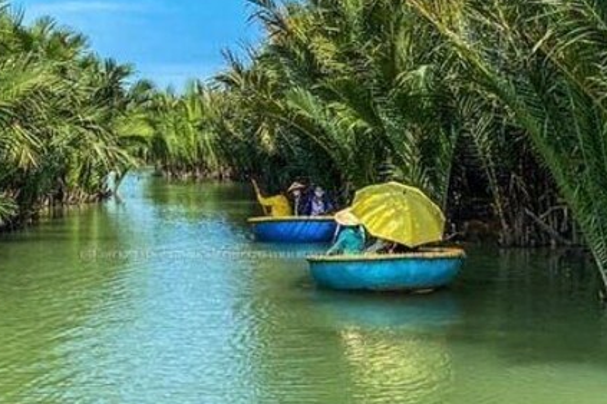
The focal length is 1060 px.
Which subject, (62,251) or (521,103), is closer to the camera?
(521,103)

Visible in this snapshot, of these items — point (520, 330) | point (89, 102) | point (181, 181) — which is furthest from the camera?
point (181, 181)

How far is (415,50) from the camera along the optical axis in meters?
18.7

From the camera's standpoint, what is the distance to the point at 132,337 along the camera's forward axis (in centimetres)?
1143

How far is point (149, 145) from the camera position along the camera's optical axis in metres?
53.1

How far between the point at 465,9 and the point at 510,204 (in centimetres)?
743

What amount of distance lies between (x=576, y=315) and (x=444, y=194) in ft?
22.2

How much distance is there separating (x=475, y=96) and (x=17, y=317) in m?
7.95

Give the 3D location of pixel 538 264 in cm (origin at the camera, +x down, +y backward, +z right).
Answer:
(98, -1738, 374)

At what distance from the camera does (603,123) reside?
11886 millimetres

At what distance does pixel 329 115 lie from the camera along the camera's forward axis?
20.9 meters

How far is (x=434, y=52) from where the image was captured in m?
17.3

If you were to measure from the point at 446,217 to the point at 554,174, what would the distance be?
864cm

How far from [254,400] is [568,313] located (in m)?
5.29

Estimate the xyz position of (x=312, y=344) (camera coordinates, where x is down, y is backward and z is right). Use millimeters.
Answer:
(1466, -11088, 82)

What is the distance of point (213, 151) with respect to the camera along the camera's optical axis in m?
51.8

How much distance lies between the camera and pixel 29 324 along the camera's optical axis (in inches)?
483

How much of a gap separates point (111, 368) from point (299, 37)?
14535 millimetres

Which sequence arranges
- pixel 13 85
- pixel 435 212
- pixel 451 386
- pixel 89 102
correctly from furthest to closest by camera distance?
pixel 89 102
pixel 13 85
pixel 435 212
pixel 451 386

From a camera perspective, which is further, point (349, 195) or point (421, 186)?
point (349, 195)

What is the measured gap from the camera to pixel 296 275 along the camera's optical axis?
54.1 ft

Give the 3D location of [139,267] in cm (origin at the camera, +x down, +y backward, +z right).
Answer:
(110, -1775, -274)

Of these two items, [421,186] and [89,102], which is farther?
[89,102]
